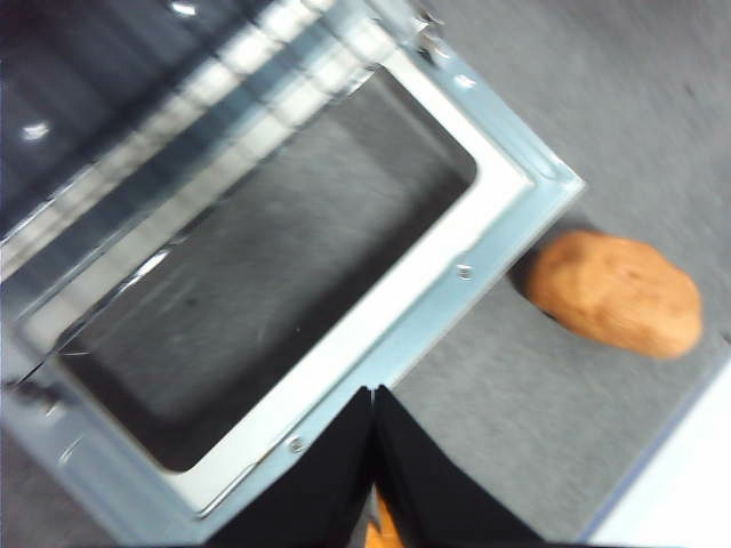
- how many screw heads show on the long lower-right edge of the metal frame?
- Two
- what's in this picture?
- A dark gripper tip is over what looks like a small oven with its glass-windowed door open, on a grey surface with a lumpy orange-brown object to the right.
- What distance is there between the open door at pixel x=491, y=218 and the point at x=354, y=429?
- about 8.0 inches
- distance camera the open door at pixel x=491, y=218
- about 11.1 inches
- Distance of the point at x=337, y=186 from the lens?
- about 12.4 inches
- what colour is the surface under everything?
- It's dark grey.
